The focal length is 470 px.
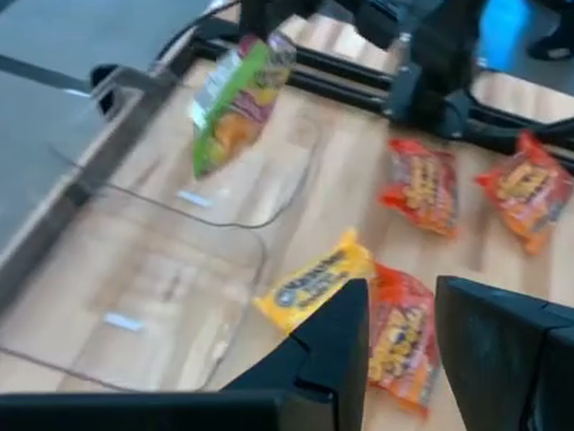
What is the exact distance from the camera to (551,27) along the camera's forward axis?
2264 millimetres

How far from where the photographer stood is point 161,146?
660mm

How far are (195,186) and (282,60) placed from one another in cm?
29.5

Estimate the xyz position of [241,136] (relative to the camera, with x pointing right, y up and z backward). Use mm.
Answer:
(-35, 64, -386)

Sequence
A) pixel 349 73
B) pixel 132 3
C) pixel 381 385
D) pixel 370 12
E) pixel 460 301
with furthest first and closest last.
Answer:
pixel 132 3 → pixel 349 73 → pixel 381 385 → pixel 370 12 → pixel 460 301

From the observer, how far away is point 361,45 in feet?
2.603

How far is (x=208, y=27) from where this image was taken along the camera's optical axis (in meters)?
0.769

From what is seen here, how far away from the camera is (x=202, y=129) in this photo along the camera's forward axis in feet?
1.230

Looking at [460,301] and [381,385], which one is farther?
[381,385]

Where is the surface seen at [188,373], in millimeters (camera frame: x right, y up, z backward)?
(-100, -162, -496)

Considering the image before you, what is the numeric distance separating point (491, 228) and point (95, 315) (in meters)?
0.499

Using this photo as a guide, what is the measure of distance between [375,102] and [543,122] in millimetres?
285

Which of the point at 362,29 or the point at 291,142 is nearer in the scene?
the point at 362,29

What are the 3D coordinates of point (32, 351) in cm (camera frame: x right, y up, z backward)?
(-25.4, -13.7, -50.7)

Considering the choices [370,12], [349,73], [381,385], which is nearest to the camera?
[370,12]

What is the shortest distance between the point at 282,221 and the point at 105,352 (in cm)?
24.4

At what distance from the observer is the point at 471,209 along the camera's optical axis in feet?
2.043

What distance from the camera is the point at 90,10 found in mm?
2146

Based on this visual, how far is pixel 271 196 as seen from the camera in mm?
622

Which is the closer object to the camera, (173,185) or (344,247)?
(344,247)

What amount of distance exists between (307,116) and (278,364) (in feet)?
2.176

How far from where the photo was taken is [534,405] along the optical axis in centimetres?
5.1

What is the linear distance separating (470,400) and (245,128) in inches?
12.84
